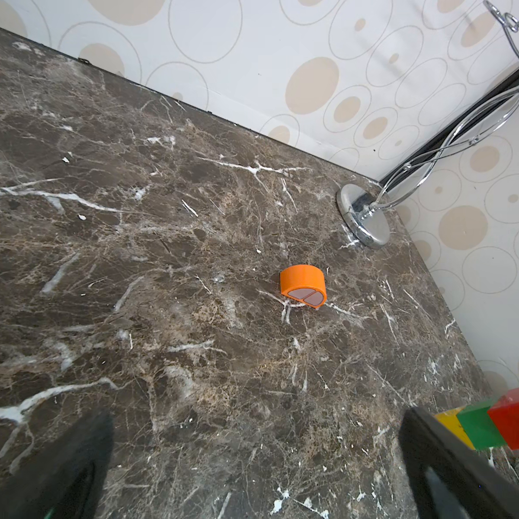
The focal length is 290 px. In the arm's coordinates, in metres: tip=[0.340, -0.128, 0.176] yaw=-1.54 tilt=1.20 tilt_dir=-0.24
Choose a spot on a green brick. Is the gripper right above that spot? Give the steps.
Green brick: at (478, 426)
Where the gripper would land: (120, 463)
Offset right in the image ≈ 0.296 m
Offset up in the image ≈ 0.032 m
Image right, in the arm's axes = (cos(yaw), sin(yaw)) = (cos(-1.54), sin(-1.54)) = (0.031, -1.000)
Image up, in the arm's axes = (-sin(yaw), cos(yaw)) = (1.000, 0.031)
Move = offset right × image right + offset up × image up = 0.296 × (0.031, -1.000) + 0.032 × (1.000, 0.031) = (0.041, -0.295) m
Target = tip + move = (0.340, -0.128) + (0.041, -0.295) = (0.381, -0.423) m
Length of the move = √(0.041² + (-0.295)²) = 0.298 m
Lined up (within 0.02 m)? 0.298 ≥ 0.02, so no
